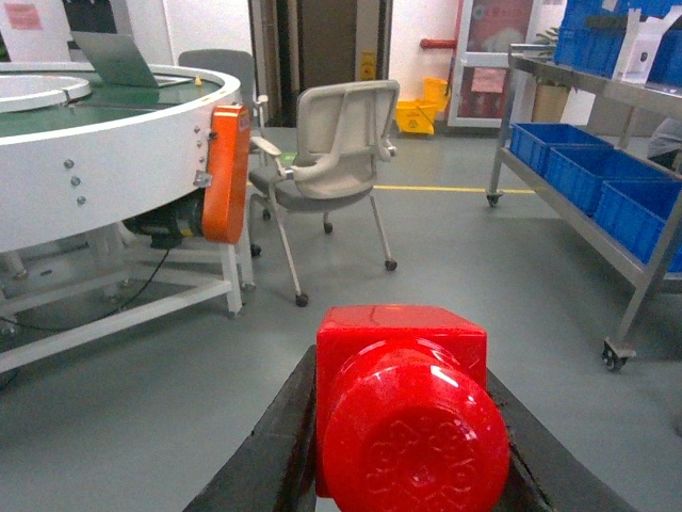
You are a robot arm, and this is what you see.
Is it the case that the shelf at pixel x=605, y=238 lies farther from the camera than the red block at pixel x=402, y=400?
Yes
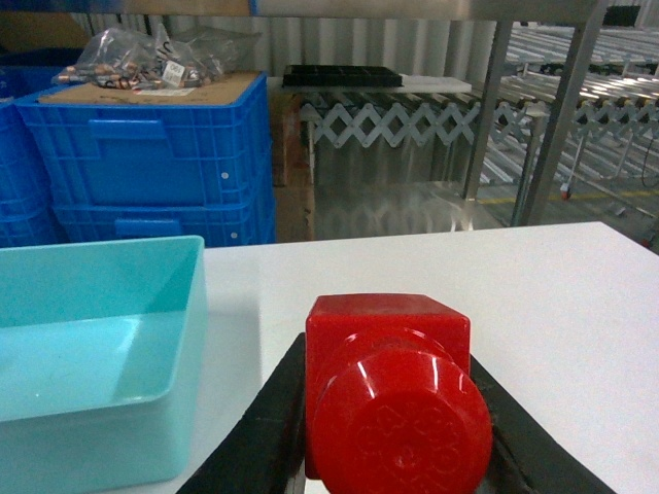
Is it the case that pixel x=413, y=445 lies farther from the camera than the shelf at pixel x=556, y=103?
No
